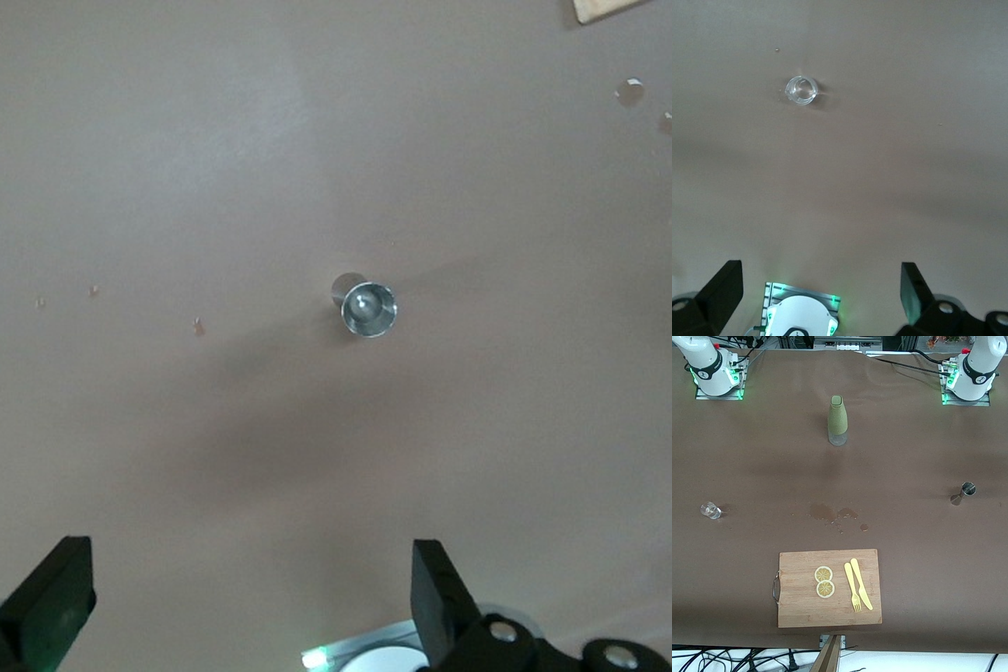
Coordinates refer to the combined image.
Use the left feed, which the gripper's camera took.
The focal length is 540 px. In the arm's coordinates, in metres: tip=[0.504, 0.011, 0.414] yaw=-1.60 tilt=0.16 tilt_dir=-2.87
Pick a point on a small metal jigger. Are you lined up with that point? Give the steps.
Small metal jigger: at (369, 311)
Where the gripper would land: (260, 305)
Offset right in the picture ≈ 0.117 m
Offset up in the picture ≈ -0.010 m
Picture right, in the arm's axes = (cos(yaw), sin(yaw)) = (cos(-1.60), sin(-1.60)) = (-0.029, -1.000)
Picture up, in the arm's axes = (-sin(yaw), cos(yaw)) = (1.000, -0.029)
Move = offset right × picture right + offset up × picture up = 0.117 × (-0.029, -1.000) + (-0.010) × (1.000, -0.029) = (-0.013, -0.117) m
Target = tip + move = (0.504, 0.011) + (-0.013, -0.117) = (0.491, -0.106) m
Length of the move = √((-0.013)² + (-0.117)²) = 0.118 m
Lined up (within 0.02 m)? 0.118 ≥ 0.02, so no
